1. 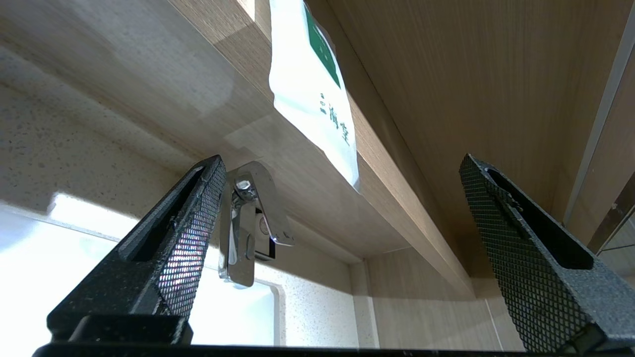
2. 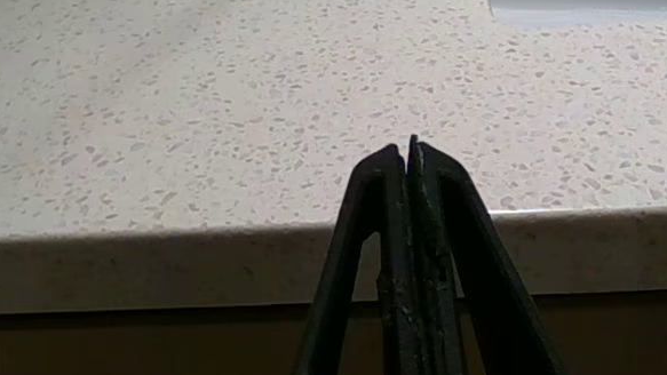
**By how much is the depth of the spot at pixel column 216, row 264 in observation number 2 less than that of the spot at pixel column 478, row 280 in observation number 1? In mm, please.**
450

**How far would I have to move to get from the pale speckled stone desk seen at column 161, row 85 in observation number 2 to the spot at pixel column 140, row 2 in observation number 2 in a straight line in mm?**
94

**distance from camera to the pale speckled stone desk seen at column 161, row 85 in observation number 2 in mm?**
330

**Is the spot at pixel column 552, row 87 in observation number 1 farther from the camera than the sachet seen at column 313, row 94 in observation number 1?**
yes

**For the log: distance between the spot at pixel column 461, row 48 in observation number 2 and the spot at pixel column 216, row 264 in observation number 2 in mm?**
147

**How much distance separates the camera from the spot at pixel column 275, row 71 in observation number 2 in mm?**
329

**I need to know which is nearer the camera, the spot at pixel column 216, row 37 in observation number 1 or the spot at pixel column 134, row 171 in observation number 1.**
spot at pixel column 216, row 37 in observation number 1

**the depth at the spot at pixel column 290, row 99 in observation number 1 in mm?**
106

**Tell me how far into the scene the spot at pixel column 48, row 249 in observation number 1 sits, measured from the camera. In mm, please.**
314

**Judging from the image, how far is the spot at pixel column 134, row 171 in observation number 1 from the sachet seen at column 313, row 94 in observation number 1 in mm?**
346

